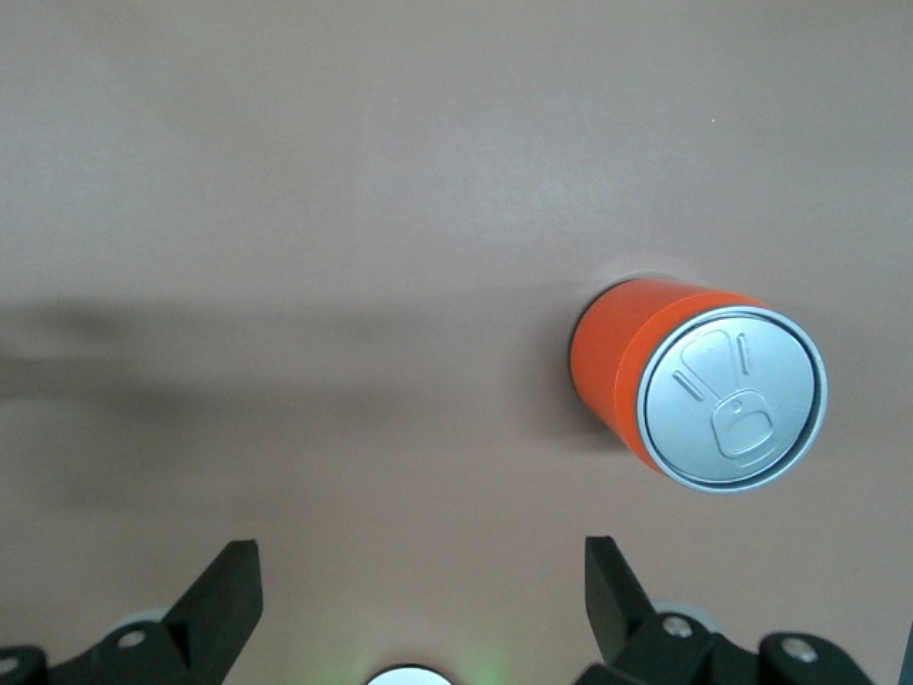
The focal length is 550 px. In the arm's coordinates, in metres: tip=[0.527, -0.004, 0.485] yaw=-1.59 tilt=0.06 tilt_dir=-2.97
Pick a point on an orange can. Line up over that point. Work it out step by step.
Orange can: pixel (702, 377)
Where the gripper would land: (441, 322)
Gap right in the image ~ 0.216 m
Gap up in the image ~ -0.022 m
Image right, in the arm's axes = (cos(yaw), sin(yaw)) = (cos(-1.59), sin(-1.59)) = (-0.019, -1.000)
Image up, in the arm's axes = (-sin(yaw), cos(yaw)) = (1.000, -0.019)
Move = gap right * image right + gap up * image up = 0.216 * (-0.019, -1.000) + (-0.022) * (1.000, -0.019) = (-0.026, -0.216) m
Target = tip + move = (0.527, -0.004) + (-0.026, -0.216) = (0.501, -0.220) m
Length of the move = sqrt((-0.026)**2 + (-0.216)**2) = 0.218 m
Lined up already (within 0.02 m)? 0.218 >= 0.02, so no
